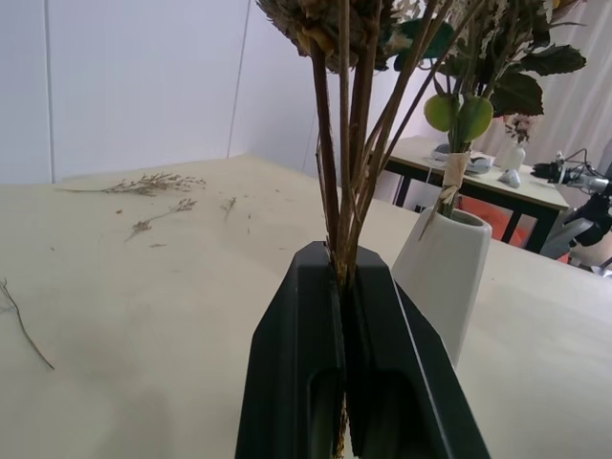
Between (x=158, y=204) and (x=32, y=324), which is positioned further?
(x=158, y=204)

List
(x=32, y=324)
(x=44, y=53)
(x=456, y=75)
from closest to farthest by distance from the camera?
(x=456, y=75) < (x=32, y=324) < (x=44, y=53)

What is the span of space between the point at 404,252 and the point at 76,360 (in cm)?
23.7

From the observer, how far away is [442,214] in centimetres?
23.5

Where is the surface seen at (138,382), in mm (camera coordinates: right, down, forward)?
(-113, 101, 251)

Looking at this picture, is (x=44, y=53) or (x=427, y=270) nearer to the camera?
(x=427, y=270)

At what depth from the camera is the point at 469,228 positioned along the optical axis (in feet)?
0.741

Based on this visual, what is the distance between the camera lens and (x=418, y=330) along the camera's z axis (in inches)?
2.60

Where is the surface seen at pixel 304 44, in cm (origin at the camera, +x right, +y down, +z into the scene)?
(0.0, -4.4, 8.7)

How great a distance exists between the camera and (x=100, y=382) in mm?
244

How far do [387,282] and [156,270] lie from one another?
351 millimetres

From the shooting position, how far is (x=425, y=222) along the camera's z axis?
242 mm

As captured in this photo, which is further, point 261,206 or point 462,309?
point 261,206

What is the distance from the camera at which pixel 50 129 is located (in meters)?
0.506

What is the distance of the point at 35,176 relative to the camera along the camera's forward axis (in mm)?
509

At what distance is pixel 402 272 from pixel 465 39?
0.143m

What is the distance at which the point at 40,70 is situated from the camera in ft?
1.557

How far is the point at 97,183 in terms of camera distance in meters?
0.562

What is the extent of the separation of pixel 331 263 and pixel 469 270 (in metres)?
0.181

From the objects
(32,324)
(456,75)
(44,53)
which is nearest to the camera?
(456,75)

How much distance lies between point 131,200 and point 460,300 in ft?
1.512

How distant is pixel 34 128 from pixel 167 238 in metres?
0.247

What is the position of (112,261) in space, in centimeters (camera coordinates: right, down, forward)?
(-19.6, 3.0, 37.7)
